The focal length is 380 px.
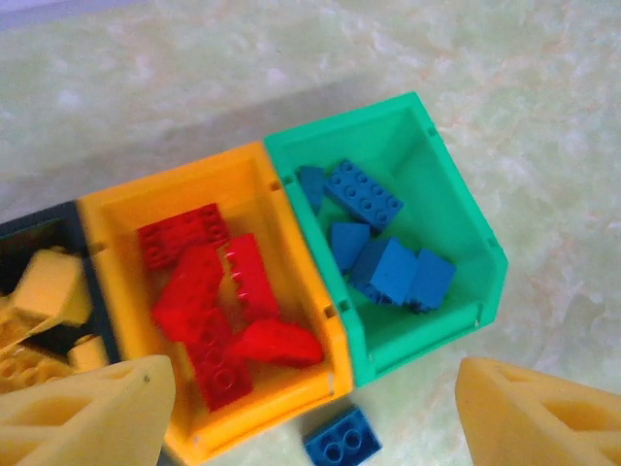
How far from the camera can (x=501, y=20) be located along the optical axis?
41.1 centimetres

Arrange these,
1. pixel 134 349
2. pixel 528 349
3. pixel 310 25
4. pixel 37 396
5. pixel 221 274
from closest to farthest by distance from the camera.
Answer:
pixel 37 396 → pixel 134 349 → pixel 221 274 → pixel 528 349 → pixel 310 25

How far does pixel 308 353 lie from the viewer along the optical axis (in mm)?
264

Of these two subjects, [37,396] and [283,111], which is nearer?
[37,396]

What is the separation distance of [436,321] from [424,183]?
10.5 cm

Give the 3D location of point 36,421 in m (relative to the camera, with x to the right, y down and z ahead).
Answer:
(-0.050, 0.034, 0.069)

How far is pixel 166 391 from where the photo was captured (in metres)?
0.090

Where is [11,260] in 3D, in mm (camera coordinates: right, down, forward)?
(-195, 18, 246)

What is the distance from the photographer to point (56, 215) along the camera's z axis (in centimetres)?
22.9

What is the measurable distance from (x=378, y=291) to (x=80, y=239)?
0.202 metres

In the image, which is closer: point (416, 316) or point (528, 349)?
point (416, 316)

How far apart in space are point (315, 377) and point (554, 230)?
0.867ft

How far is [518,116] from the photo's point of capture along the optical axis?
0.382 meters

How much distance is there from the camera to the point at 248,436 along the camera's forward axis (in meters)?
0.249

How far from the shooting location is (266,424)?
0.253m

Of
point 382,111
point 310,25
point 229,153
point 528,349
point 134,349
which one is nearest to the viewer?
point 134,349

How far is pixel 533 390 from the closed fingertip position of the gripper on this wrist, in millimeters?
47

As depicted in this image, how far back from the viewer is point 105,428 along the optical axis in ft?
0.214

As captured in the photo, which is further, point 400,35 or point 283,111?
point 400,35

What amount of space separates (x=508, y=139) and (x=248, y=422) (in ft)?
1.127

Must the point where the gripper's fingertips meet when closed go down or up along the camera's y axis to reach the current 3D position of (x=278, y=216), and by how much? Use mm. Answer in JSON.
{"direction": "up", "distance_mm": 41}

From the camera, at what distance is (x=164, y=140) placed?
332 millimetres

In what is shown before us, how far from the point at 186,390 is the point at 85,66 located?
296 mm

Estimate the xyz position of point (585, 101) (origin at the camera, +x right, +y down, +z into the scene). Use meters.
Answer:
(0.289, -0.138, 0.396)

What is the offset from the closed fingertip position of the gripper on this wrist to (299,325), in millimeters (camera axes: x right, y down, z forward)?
(-10, 41, 194)

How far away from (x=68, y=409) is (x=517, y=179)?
0.390 m

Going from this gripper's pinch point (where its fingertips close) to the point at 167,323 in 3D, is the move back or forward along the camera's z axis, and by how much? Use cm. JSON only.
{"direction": "forward", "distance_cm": 14.6}
